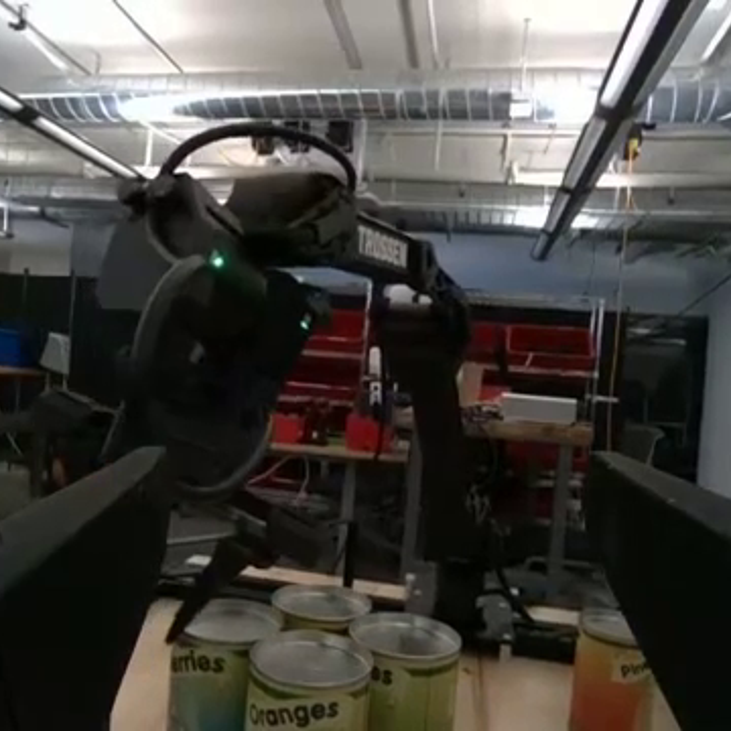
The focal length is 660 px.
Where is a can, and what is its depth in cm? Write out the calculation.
Position in the image: (309, 677)
Edge pixels: (250, 680), (368, 680)
Apparent span = 368 − 250 = 118 px
Real span ≈ 6.1 cm
Depth = focal length × real span ÷ apparent span = 660 × 6.1 ÷ 118 = 34.1 cm
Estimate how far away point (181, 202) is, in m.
0.321
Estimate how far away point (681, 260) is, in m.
4.997
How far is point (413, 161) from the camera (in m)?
4.789
